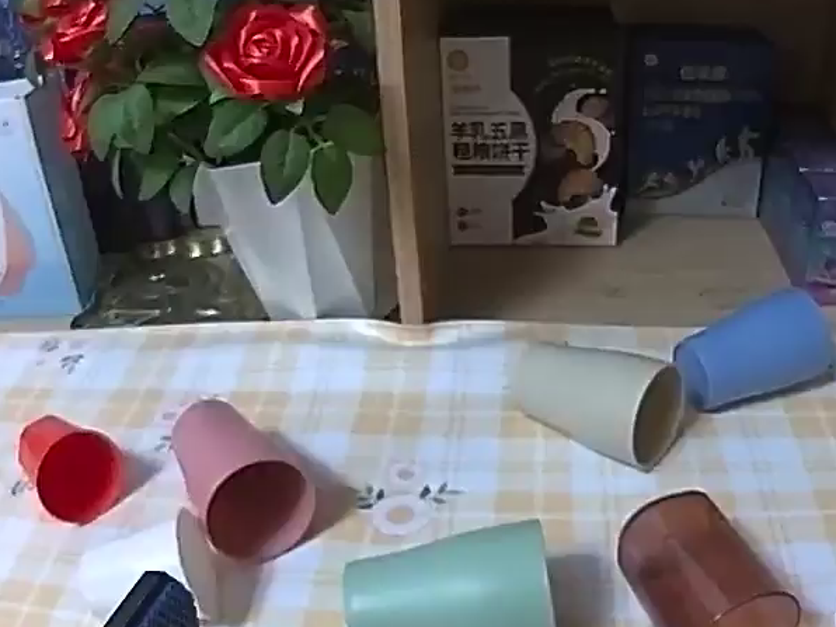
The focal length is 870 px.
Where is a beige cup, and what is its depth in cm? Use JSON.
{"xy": [622, 404], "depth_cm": 53.4}
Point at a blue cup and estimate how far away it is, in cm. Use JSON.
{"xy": [777, 341], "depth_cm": 59.8}
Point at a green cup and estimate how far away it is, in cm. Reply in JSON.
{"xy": [466, 595], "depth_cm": 41.1}
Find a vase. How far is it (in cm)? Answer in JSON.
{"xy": [310, 265], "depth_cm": 67.2}
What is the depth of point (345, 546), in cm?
51.2
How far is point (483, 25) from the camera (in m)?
0.791
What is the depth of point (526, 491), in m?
0.552
